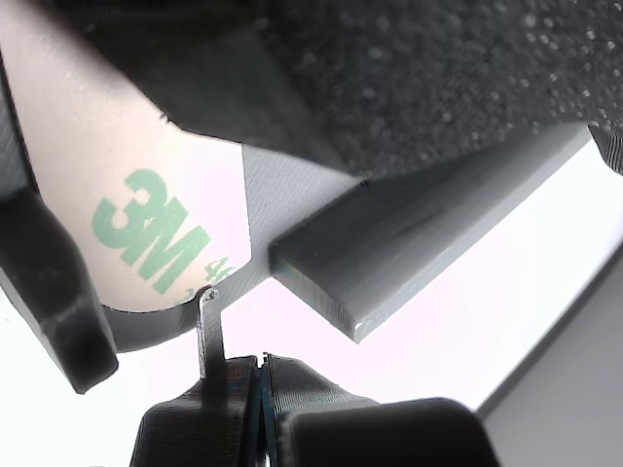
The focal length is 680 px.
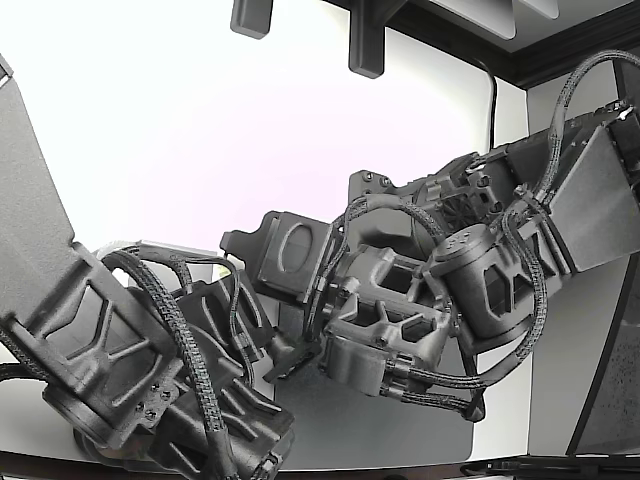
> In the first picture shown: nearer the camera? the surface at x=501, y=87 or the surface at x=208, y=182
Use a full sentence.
Of the surface at x=501, y=87 and the surface at x=208, y=182, the shallower in depth is the surface at x=501, y=87.
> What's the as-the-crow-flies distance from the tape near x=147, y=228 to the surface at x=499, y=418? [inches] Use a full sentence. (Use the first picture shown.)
Going straight from the tape near x=147, y=228 to the surface at x=499, y=418 covers 26.0 inches.
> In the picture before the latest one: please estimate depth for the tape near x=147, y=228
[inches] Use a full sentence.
The tape near x=147, y=228 lies at roughly 3.6 inches from the camera.
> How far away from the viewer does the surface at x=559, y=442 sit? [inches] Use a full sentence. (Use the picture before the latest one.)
The surface at x=559, y=442 has a depth from the camera of 26.2 inches.
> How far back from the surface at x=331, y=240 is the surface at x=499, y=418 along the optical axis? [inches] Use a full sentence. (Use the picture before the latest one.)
The front-to-back separation from the surface at x=331, y=240 back to the surface at x=499, y=418 is 22.4 inches.
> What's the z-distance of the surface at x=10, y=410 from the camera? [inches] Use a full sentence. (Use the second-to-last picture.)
The distance between the lens and the surface at x=10, y=410 is 4.0 inches.
